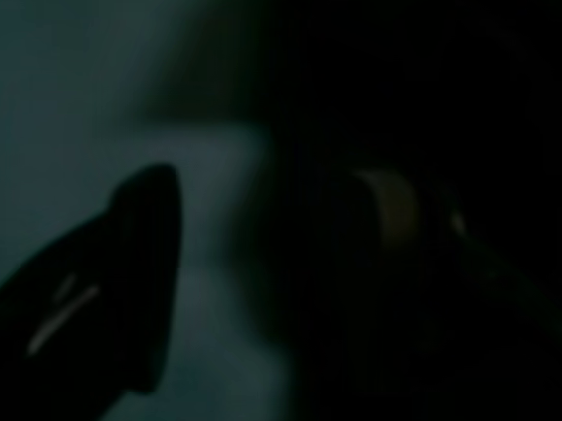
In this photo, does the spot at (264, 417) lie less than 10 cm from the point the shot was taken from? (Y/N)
N
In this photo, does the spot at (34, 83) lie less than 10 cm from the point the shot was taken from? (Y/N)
N
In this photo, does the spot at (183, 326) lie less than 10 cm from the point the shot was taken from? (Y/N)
N
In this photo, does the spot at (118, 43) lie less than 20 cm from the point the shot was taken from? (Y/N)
Y
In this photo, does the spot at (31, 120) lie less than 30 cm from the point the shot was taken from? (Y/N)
Y
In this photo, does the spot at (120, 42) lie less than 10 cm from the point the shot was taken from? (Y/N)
N
